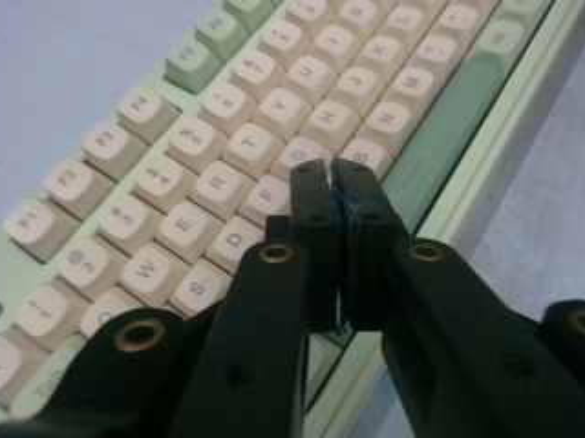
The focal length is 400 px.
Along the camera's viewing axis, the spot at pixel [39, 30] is 25.2 cm out.
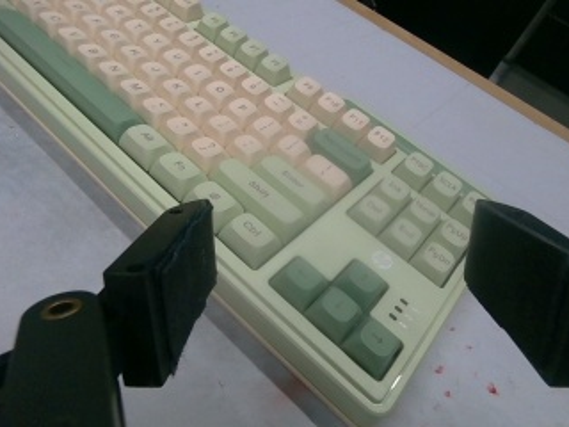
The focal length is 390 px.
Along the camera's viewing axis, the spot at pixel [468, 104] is 37.5 cm out.
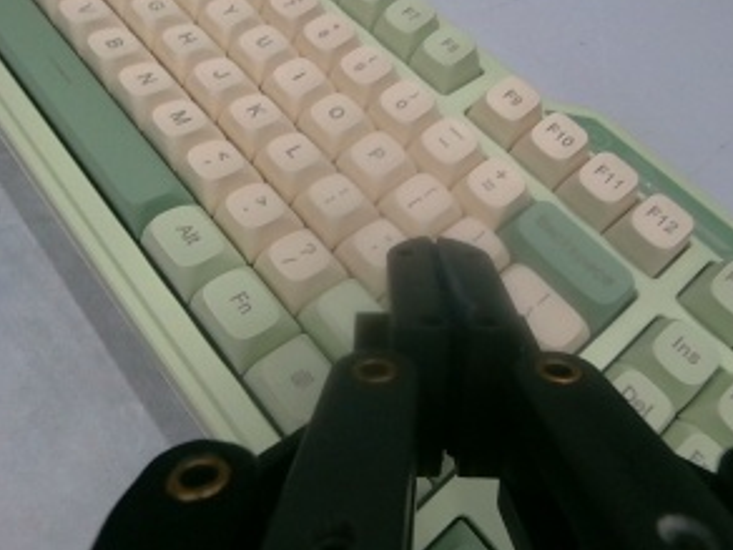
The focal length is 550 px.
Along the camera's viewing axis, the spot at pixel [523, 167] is 16.2 cm out.
